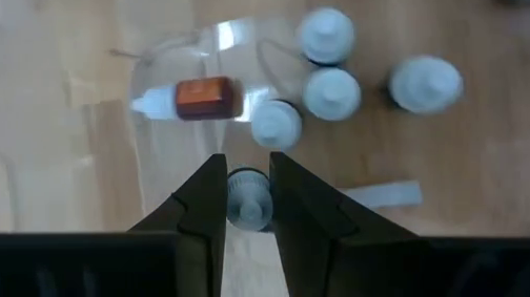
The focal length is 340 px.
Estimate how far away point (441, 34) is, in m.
0.14
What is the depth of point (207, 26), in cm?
16.9
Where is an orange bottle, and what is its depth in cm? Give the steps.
Position in the image: (197, 99)
Opposite edges: (185, 81), (187, 119)
Size in pixels = √((187 − 185)² + (119 − 81)²) = 38 px
Actual size ≈ 1.8 cm
Distance = focal length × actual size / size in pixels = 340 × 1.8 / 38 = 16.1 cm
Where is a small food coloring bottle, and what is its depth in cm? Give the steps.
Position in the image: (249, 202)
Opposite edges: (250, 168), (250, 230)
Size in pixels = 230 − 168 = 62 px
Actual size ≈ 1.8 cm
Distance = focal length × actual size / size in pixels = 340 × 1.8 / 62 = 9.9 cm
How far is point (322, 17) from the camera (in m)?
0.12
